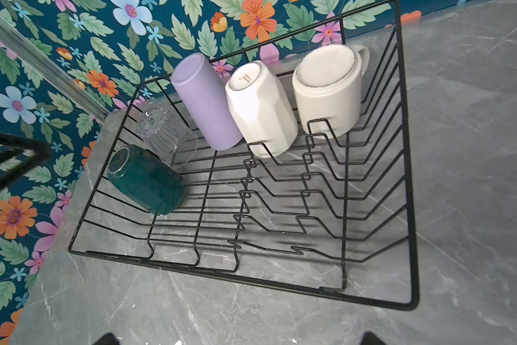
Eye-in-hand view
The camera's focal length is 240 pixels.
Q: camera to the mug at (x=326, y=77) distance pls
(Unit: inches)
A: The depth is 11.4 inches.
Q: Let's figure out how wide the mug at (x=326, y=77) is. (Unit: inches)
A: It measures about 3.3 inches.
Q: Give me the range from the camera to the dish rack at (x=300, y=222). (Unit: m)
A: The camera is 0.348 metres from the dish rack at (x=300, y=222).
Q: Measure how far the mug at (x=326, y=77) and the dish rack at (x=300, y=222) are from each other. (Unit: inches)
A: Approximately 6.9 inches.
